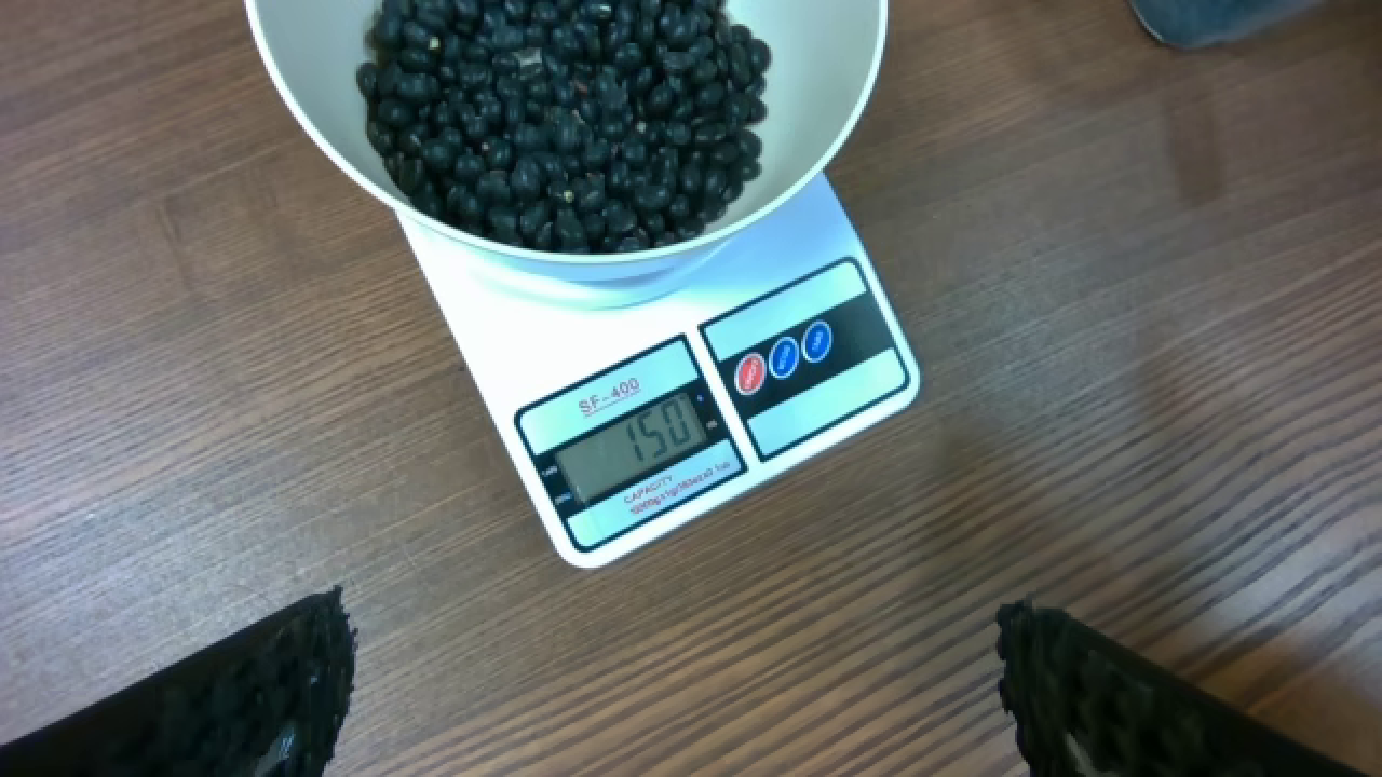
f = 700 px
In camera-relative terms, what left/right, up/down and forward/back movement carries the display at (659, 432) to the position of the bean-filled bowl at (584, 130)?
0.02 metres to the left / 0.10 metres up / 0.02 metres back
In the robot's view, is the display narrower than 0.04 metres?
yep
